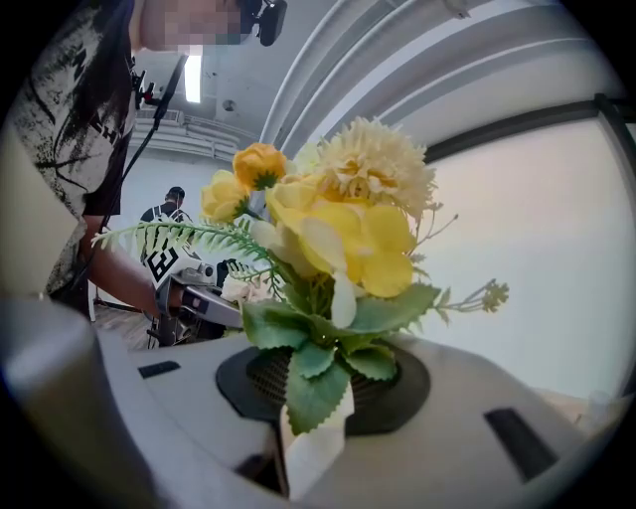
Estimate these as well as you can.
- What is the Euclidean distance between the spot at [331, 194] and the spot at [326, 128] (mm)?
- About 1144 mm.
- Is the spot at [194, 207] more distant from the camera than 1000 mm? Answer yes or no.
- Yes.
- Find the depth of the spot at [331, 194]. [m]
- About 0.090 m.
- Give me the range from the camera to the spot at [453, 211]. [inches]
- About 24.1 in.
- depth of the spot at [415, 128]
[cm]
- About 55.7 cm.
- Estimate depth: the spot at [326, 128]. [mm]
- About 879 mm.
